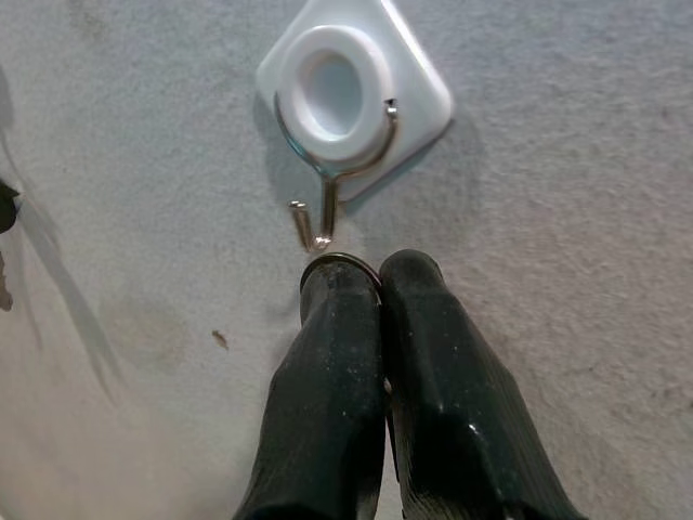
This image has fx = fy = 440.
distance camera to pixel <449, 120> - 9.2 cm
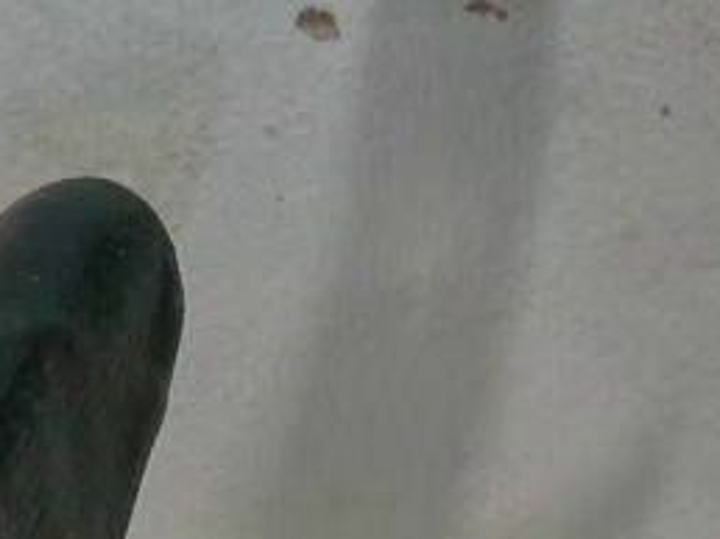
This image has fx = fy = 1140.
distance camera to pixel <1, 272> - 8.3 cm
